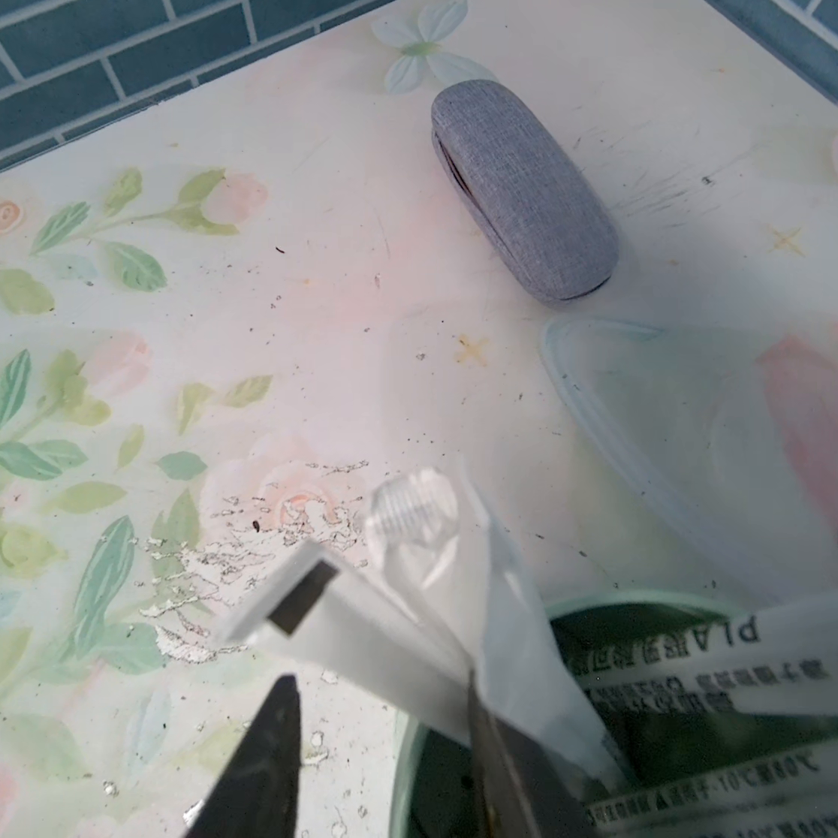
(1) which way in the cam pic up or down so the jaws face the grey fabric case @ (527,194)
Format: JSON
Solution: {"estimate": "up"}
(2) Quick one: lateral offset from the jaws to the grey fabric case @ (527,194), in cm? Format: JSON Use signs: + is right.
Solution: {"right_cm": 8.9}
(3) 10 cm forward along the gripper axis — would that still leave it short of the grey fabric case @ (527,194)? Format: JSON
Solution: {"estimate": true}
